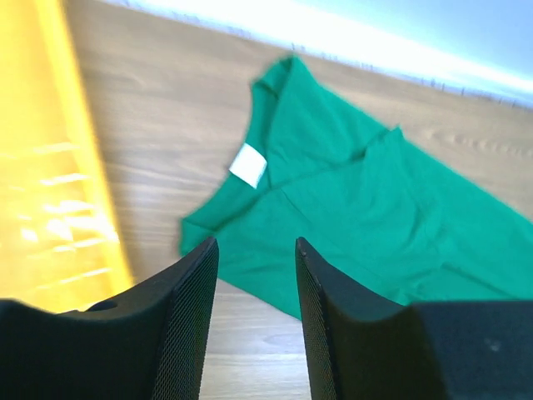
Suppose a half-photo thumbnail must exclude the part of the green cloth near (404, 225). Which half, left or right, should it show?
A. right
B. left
B
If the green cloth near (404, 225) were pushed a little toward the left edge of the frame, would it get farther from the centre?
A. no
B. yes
A
